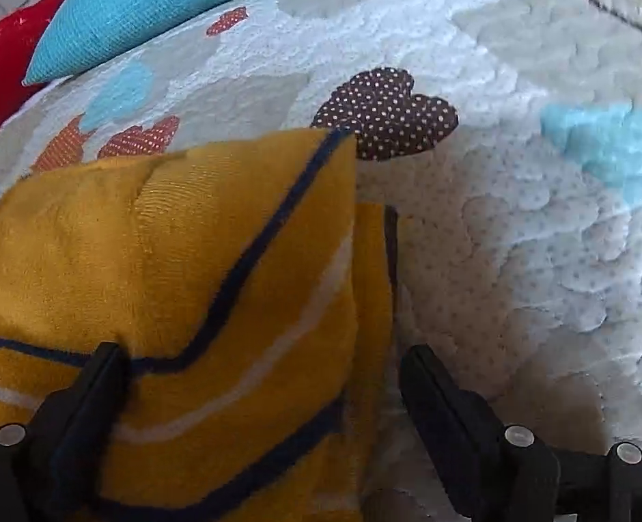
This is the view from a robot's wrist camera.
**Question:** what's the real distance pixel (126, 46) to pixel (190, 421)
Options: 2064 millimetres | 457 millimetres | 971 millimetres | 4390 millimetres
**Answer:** 457 millimetres

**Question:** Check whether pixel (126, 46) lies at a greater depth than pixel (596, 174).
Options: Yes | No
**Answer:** Yes

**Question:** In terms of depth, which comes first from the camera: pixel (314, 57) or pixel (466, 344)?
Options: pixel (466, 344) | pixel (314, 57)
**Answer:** pixel (466, 344)

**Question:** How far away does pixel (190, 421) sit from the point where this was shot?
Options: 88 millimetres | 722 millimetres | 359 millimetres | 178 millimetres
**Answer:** 88 millimetres

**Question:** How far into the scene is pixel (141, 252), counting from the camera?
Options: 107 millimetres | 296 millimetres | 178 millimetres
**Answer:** 107 millimetres

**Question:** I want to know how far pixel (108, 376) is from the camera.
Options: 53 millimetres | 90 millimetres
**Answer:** 90 millimetres

